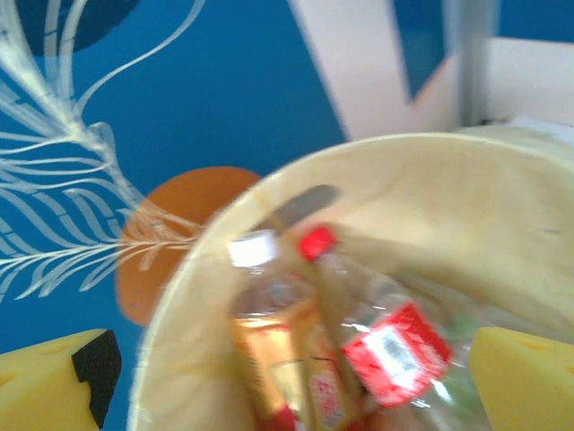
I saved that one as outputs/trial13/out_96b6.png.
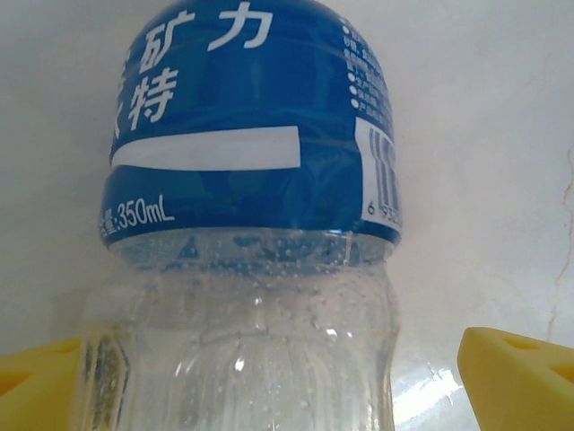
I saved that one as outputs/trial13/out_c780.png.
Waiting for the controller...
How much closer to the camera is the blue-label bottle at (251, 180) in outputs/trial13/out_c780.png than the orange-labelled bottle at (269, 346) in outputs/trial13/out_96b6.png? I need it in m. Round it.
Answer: 0.17
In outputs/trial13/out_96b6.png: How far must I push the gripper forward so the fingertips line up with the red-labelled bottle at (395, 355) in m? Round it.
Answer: 0.09
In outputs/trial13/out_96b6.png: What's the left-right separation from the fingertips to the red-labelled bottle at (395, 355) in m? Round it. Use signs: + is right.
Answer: +0.07
